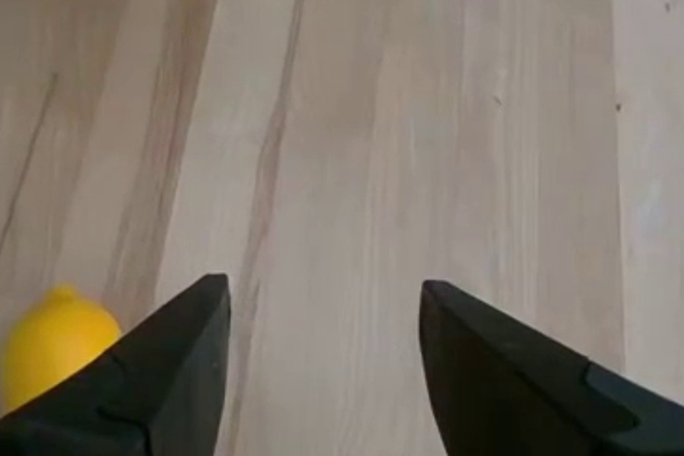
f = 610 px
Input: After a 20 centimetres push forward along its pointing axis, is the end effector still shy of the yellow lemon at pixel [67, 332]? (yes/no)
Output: no
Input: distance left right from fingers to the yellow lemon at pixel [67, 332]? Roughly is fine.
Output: Best guess: 9 centimetres left.
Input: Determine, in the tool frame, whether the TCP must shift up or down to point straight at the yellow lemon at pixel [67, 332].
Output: Go down.
